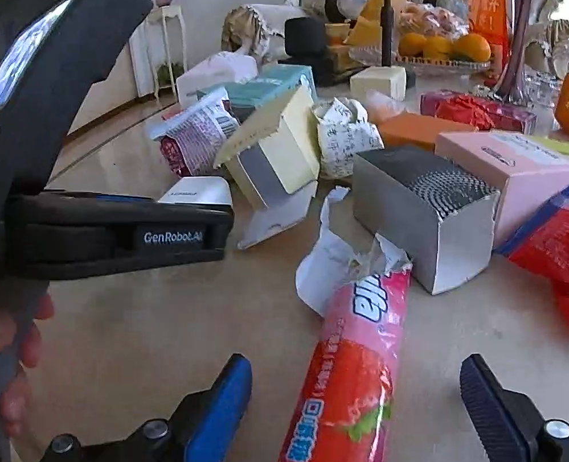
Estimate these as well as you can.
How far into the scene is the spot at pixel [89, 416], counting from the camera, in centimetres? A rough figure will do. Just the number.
11
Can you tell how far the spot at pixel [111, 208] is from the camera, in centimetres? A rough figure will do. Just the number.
9
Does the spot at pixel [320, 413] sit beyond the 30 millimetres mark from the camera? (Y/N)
Y
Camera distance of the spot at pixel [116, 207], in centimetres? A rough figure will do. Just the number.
9
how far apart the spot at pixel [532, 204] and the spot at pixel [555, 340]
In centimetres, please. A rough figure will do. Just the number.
7
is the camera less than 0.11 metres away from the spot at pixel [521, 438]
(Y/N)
Y
